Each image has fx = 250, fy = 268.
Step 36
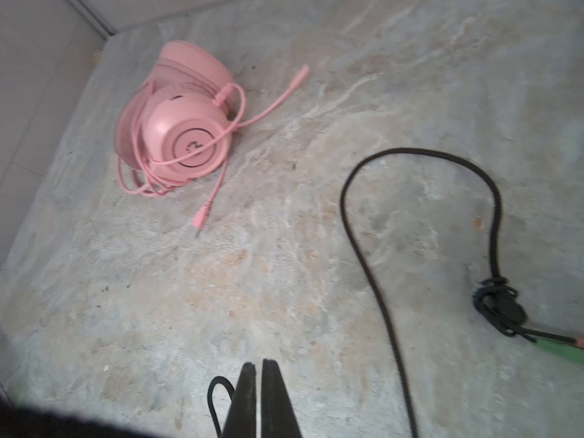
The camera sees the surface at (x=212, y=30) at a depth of 0.436 m.
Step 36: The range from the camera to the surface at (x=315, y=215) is 0.268 m.
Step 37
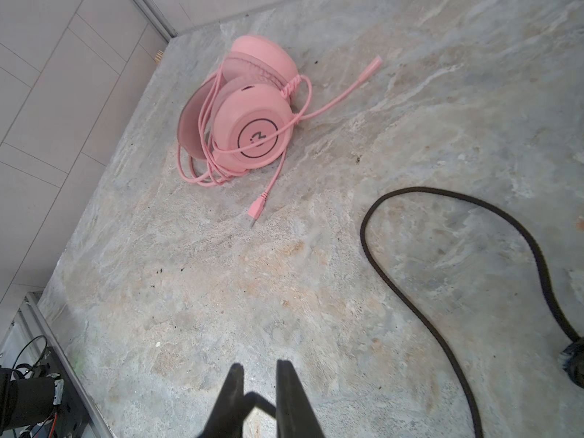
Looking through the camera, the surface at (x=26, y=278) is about 0.508 m away.
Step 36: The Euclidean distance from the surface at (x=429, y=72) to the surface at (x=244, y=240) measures 0.254 m.
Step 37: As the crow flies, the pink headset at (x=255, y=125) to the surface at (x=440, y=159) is 0.192 m.
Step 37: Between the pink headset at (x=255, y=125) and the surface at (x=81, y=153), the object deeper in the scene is the surface at (x=81, y=153).
